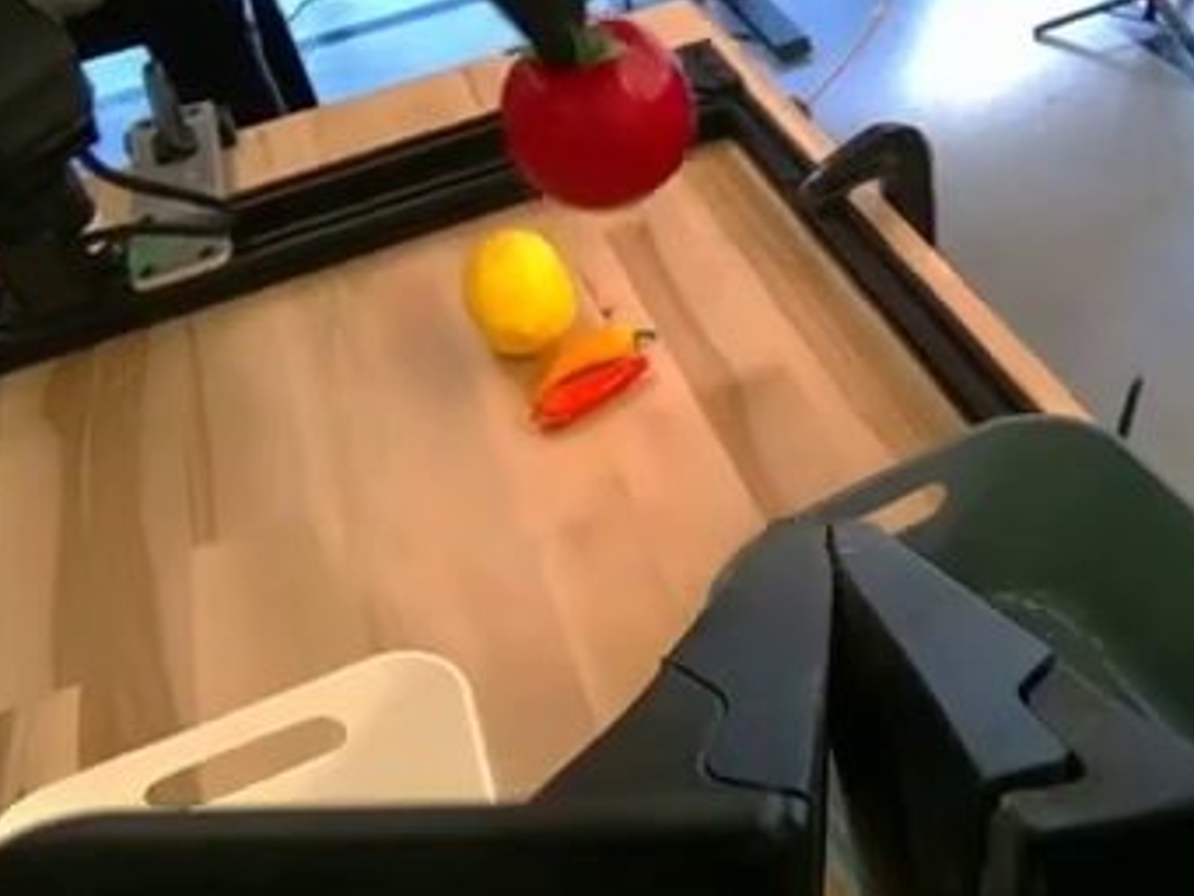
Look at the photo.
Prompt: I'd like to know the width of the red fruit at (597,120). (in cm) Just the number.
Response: 6.6

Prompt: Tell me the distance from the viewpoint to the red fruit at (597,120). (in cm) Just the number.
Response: 38.4

